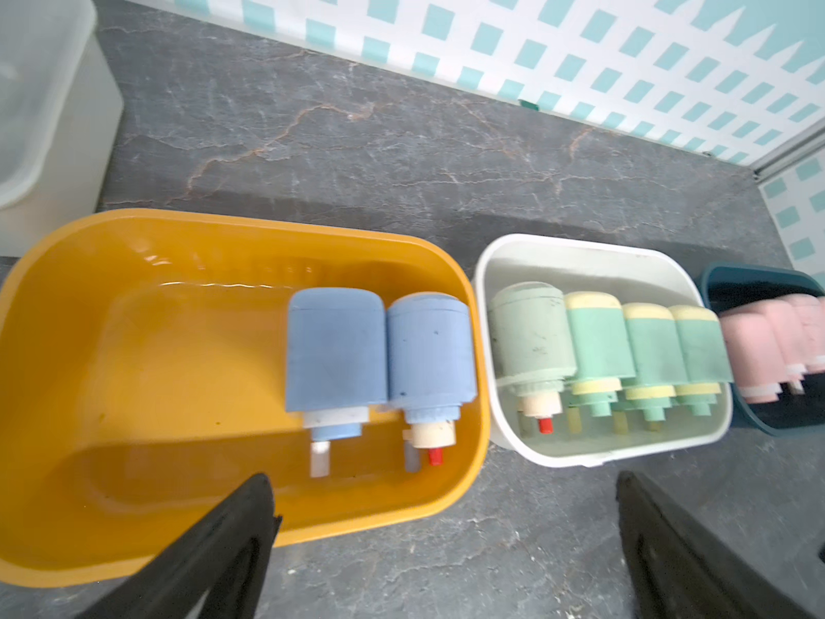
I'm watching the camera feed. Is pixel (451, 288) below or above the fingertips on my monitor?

Above

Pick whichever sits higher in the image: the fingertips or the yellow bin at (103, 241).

The yellow bin at (103, 241)

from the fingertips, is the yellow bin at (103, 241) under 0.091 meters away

No

